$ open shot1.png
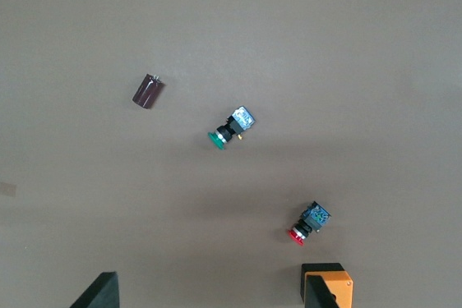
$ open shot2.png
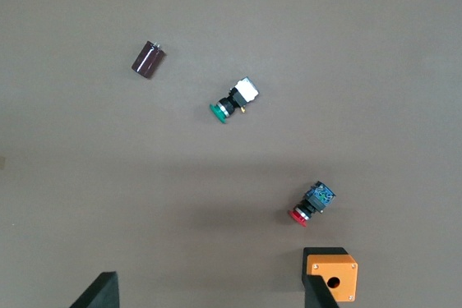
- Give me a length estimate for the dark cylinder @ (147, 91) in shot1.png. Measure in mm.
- 55 millimetres
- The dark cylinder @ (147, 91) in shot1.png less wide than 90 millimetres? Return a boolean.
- true
